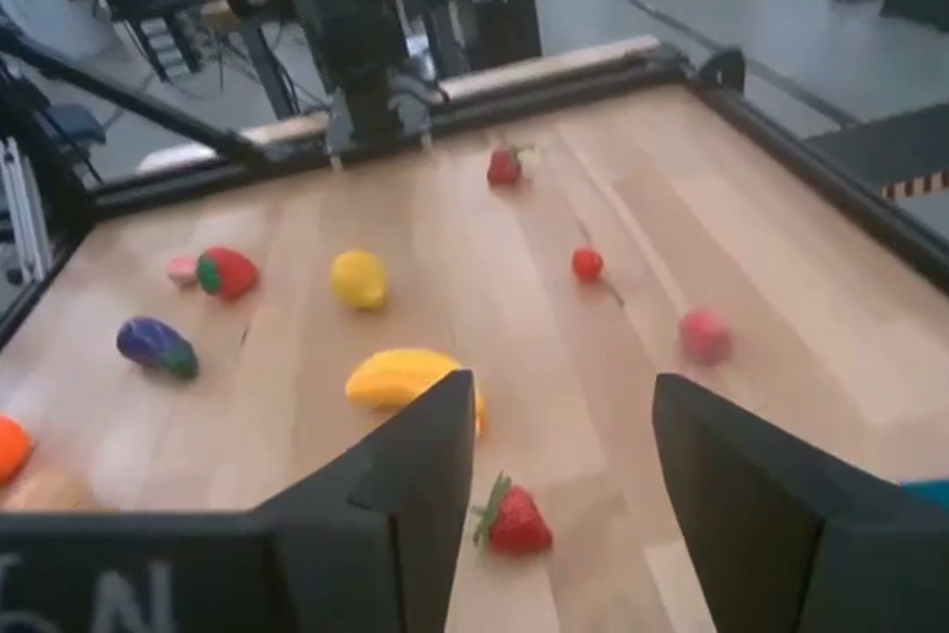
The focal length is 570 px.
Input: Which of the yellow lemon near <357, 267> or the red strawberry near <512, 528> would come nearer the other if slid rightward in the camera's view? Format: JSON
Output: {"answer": "the yellow lemon"}
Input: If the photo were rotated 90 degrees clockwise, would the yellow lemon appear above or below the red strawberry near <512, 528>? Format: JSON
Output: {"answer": "above"}
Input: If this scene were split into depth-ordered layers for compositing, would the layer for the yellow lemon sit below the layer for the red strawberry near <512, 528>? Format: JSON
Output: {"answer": "yes"}
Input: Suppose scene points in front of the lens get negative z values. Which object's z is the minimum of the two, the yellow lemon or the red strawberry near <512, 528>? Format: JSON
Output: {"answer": "the yellow lemon"}
